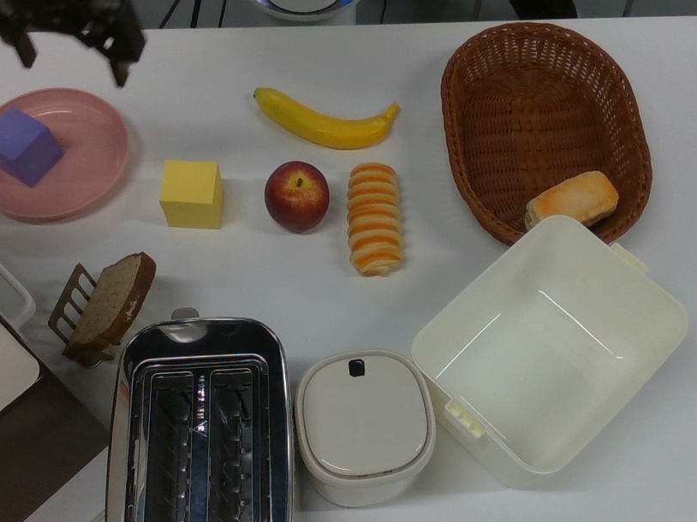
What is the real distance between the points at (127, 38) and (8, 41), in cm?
12.5
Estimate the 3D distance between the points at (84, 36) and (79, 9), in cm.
2.7
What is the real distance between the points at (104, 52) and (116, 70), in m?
0.03
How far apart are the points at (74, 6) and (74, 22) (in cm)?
2.0
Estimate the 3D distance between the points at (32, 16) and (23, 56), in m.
0.08
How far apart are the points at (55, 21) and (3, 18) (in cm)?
8.0
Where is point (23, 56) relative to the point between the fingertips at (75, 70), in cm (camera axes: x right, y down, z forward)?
-4.2, -0.7, -1.9
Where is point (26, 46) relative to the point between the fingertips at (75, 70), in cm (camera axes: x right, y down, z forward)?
-4.0, -1.7, -1.8
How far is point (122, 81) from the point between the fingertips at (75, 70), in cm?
5.1
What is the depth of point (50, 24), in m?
0.67
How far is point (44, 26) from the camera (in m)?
0.68
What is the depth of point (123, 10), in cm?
65.6
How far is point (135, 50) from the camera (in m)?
0.69
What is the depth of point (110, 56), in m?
0.69
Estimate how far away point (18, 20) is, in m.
0.67
